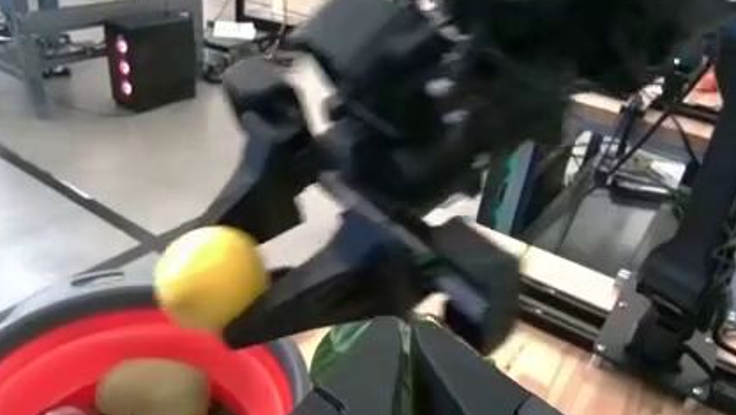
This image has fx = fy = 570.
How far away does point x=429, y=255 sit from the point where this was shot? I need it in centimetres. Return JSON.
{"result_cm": 21.1}
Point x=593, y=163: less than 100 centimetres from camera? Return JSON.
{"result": false}
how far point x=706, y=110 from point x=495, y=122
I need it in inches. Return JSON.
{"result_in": 62.9}
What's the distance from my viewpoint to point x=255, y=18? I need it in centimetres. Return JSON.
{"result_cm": 467.2}
